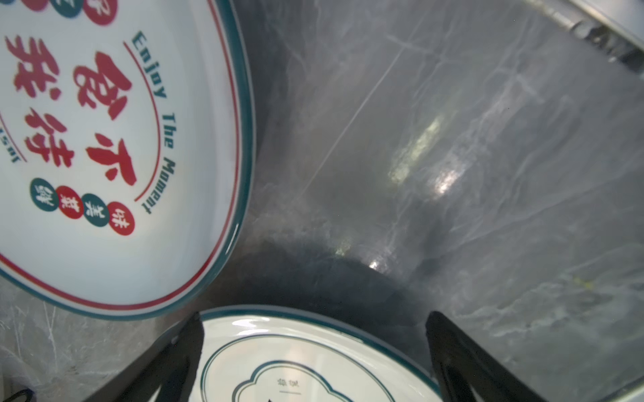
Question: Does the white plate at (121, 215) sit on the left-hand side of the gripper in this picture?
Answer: yes

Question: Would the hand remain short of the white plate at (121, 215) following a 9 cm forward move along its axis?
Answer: no

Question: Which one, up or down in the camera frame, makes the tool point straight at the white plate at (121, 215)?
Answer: The answer is up.

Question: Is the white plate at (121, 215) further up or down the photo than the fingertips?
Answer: The white plate at (121, 215) is further up in the photo.

